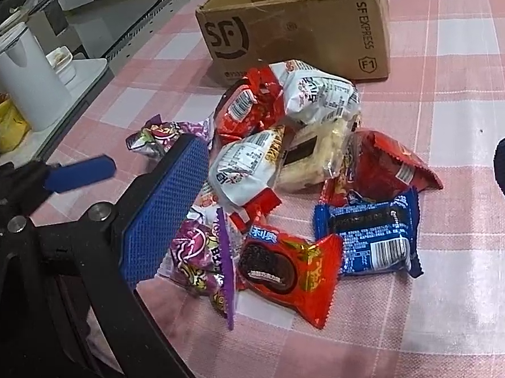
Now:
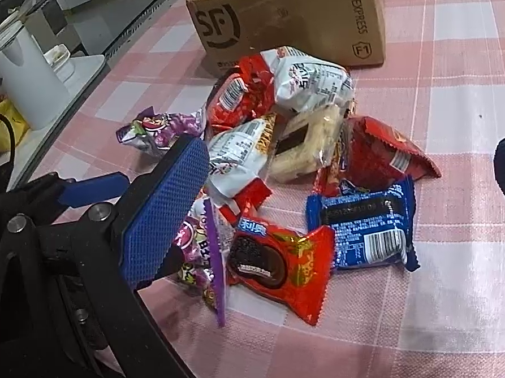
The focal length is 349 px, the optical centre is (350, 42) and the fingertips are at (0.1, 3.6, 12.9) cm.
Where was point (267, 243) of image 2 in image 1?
[277, 250]
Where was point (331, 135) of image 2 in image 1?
[339, 147]
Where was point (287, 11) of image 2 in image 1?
[296, 25]
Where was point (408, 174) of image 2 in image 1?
[412, 185]
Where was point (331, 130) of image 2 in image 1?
[339, 143]
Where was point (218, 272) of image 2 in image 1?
[229, 277]
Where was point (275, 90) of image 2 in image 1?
[284, 102]
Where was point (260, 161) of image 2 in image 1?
[269, 171]
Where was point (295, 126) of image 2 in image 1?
[303, 137]
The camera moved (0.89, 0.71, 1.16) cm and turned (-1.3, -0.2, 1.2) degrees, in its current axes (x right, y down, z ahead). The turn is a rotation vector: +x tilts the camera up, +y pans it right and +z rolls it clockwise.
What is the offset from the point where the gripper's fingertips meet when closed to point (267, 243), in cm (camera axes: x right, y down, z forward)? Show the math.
In image 1: (277, 250)
Lens distortion: too large to triangulate
Depth ≈ 20.1 cm
Right of the camera ≈ -5.6 cm
Down from the camera ≈ 13.4 cm
Offset = (right, down, depth) − fingertips = (-5.6, 13.4, 20.1) − (0.1, 3.6, 12.9) = (-5.7, 9.8, 7.2) cm
Would closing now pinch that exact spot? no
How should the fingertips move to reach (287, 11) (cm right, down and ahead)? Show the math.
In image 1: (296, 25)
Lens distortion: small
Corrected for the turn = (296, 25) rotated by (1.3, 0.2, -1.2) degrees = (297, 18)
Shift in x = 297 − 287 = 10 px
Pixels from centre = 297 − 350 = -53 px
Depth = (focal length × move right − pixels from centre × move ahead) ÷ shift = (349 × 0.89 − (-53) × 1.16) ÷ 10 = (310.61 − (-61.48)) ÷ 10 = 372.09 ÷ 10 = 37.2 cm
Right of the camera = (x − centre x) × depth ÷ focal length = (287 − 350) × 37.2 ÷ 349 = -6.7 cm
Down from the camera = (y − centre y) × depth ÷ focal length = (11 − 42) × 37.2 ÷ 349 = -3.3 cm
Offset = (right, down, depth) − fingertips = (-6.7, -3.3, 37.2) − (0.1, 3.6, 12.9) = (-6.8, -6.9, 24.3) cm
Would closing now pinch that exact spot? no
